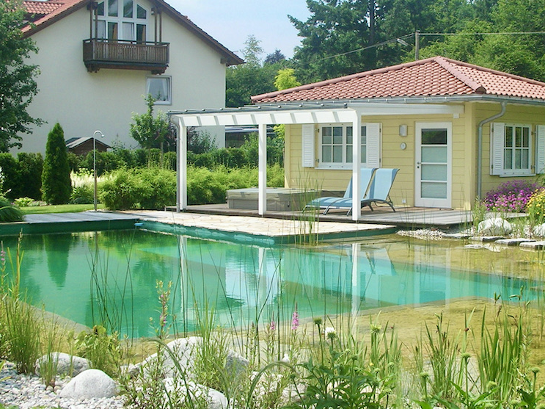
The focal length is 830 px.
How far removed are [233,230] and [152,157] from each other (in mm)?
11911

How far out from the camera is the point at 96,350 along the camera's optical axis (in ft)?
15.1

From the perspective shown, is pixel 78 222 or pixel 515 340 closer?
pixel 515 340

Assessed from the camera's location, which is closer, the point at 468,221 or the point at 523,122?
the point at 468,221

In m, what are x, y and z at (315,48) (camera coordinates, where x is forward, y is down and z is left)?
(42.08, -7.93, -2.16)

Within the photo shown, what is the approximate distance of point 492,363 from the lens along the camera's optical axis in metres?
3.75

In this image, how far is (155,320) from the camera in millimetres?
6703

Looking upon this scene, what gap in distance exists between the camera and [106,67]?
28.4 meters

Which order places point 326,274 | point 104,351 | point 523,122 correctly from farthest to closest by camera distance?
point 523,122 > point 326,274 > point 104,351

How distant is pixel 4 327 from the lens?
15.5 feet

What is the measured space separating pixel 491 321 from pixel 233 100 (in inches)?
2059

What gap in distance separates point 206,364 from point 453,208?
11873 millimetres

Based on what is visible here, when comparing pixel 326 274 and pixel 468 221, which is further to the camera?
pixel 468 221

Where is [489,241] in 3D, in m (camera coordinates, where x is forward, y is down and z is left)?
(11.54, 0.53, -3.06)

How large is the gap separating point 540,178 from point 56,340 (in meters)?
12.3

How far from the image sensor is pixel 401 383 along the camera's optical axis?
3.89 m

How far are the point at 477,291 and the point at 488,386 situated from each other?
14.9 ft

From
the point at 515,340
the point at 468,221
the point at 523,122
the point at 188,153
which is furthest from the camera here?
the point at 188,153

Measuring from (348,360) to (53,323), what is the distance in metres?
2.67

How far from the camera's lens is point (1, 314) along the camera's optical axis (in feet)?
16.1

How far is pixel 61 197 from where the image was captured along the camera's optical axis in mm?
20199

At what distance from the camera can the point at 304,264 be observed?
968 cm

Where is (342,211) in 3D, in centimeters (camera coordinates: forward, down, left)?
(1524, 14, -130)
